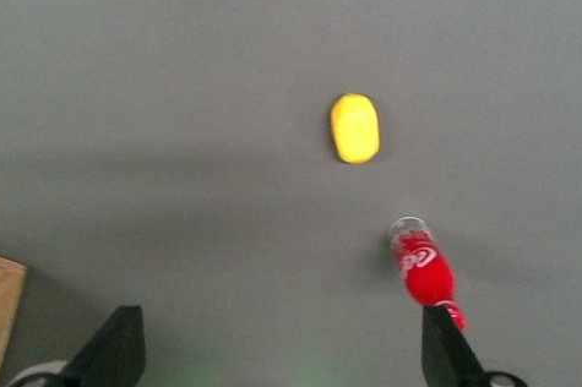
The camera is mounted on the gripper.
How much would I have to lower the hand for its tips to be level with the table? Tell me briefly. The drop is 41.3 centimeters.
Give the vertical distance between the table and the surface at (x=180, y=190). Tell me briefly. Its height is 0.0 centimeters.
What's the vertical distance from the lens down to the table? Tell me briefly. It's 54.7 centimeters up.
